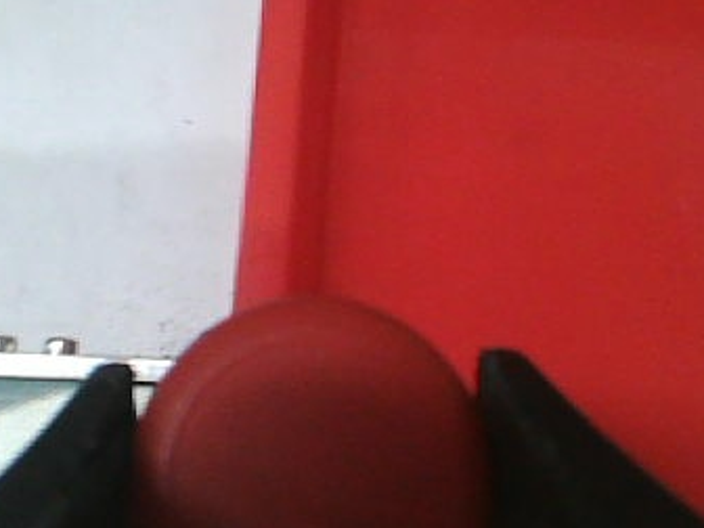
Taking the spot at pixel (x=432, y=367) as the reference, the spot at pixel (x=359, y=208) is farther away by 19.7 cm.
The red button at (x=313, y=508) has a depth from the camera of 10.4 cm.
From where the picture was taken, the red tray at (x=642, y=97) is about 32.1 cm away.
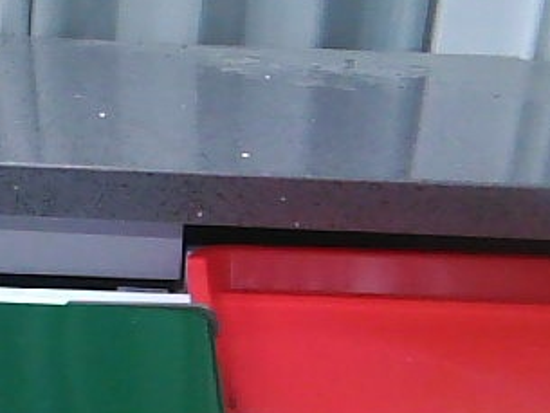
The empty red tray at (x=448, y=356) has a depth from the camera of 58.5 cm.
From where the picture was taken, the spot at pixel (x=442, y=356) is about 58.5 cm away.
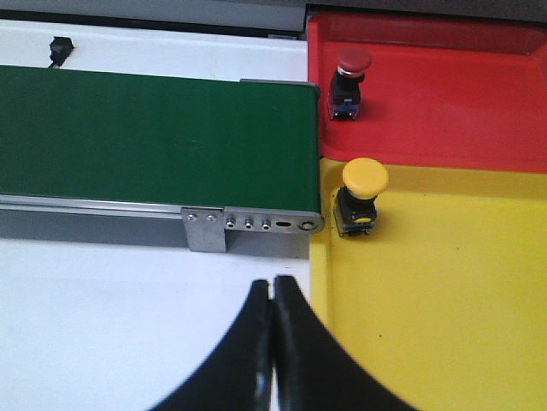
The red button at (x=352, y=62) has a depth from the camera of 42.8 cm.
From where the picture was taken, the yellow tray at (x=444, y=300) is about 36.1 cm away.
